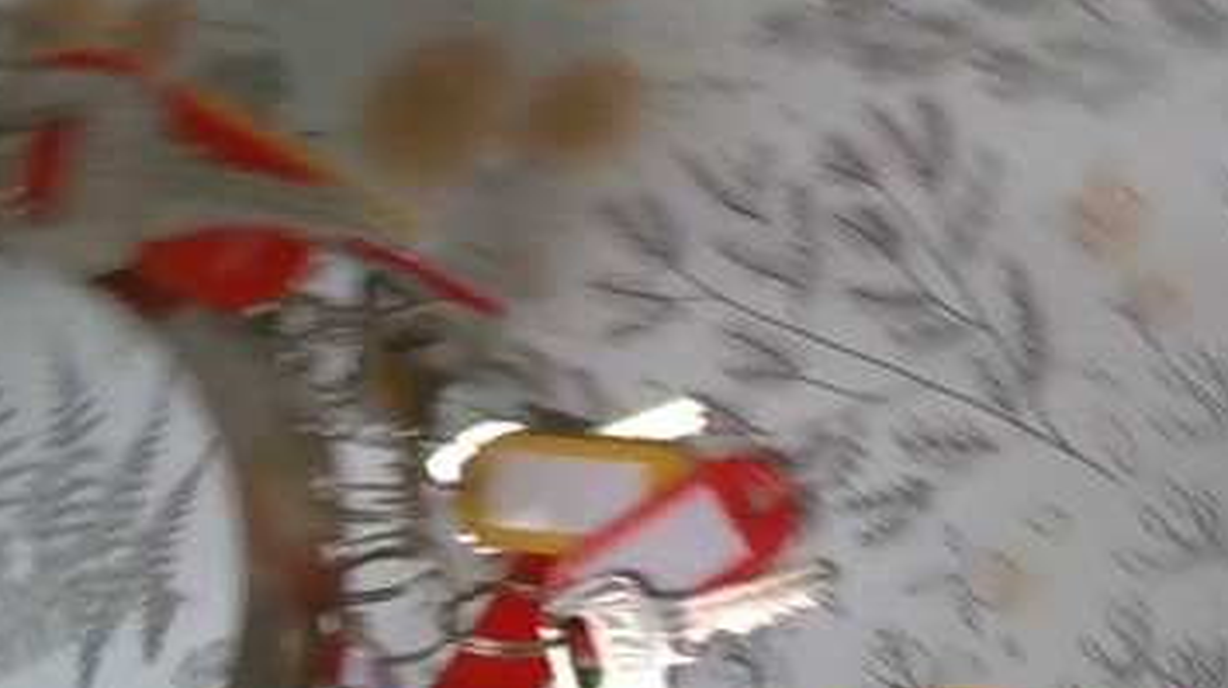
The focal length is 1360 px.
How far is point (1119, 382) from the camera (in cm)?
22.9
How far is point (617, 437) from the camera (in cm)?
25.9
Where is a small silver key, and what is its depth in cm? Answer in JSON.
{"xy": [641, 630], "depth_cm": 24.4}
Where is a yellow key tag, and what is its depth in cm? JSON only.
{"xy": [541, 492], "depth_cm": 25.8}
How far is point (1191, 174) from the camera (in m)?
0.24
